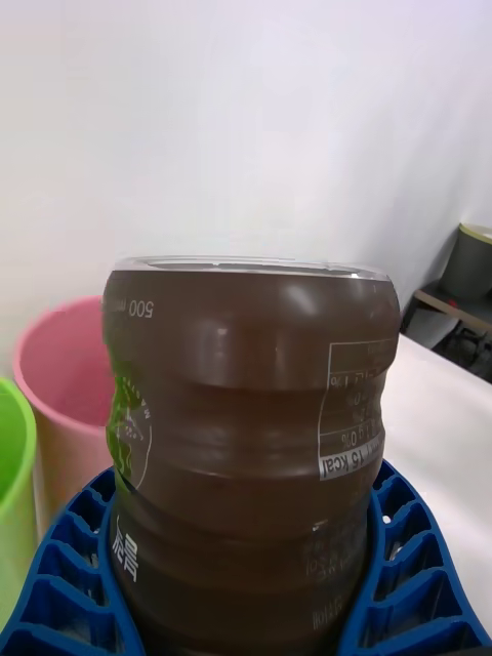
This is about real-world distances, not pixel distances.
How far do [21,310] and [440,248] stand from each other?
1.337 metres

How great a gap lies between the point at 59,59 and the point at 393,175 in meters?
0.692

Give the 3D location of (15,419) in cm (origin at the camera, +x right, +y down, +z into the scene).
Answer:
(-13.6, 5.3, 23.7)

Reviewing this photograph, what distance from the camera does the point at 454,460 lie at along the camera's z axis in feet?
1.932

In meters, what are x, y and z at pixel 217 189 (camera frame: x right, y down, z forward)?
(-0.034, -0.179, 0.510)

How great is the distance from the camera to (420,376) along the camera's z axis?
2.542 ft

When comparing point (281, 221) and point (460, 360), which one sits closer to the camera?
point (281, 221)

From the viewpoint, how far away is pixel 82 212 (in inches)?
15.69

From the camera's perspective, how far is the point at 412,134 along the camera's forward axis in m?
0.796

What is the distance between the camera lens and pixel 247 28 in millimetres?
422

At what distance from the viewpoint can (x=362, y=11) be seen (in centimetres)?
52.5

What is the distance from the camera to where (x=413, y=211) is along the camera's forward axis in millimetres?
1011

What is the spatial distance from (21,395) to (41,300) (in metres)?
0.203

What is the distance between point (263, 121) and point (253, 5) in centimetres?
11.9

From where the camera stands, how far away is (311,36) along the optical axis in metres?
0.487

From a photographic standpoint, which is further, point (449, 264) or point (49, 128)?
point (449, 264)

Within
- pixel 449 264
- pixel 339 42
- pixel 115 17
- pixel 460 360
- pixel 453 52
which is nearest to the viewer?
pixel 115 17
